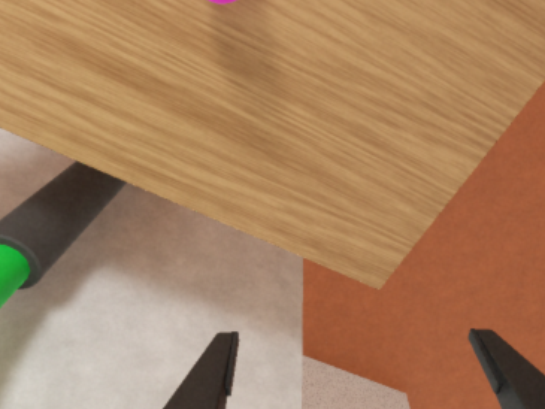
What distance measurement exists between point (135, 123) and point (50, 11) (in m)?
0.126

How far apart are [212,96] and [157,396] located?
1.351 feet

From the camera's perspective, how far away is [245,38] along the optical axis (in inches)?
16.20

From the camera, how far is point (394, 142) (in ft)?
1.473

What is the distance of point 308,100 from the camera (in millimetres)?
435

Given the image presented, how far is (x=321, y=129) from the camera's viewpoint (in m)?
0.448

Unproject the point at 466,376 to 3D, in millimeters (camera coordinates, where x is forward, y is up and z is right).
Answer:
(1743, -767, 865)

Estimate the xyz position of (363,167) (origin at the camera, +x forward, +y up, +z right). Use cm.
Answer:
(46.6, 4.2, 10.5)

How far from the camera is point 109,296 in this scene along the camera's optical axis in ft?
2.198

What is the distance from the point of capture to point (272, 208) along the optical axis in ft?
1.638

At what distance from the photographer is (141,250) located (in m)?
0.790

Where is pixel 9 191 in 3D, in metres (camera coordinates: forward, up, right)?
(0.768, 0.022, -0.477)

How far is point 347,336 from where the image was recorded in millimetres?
1675

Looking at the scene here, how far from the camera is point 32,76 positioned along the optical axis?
17.57 inches
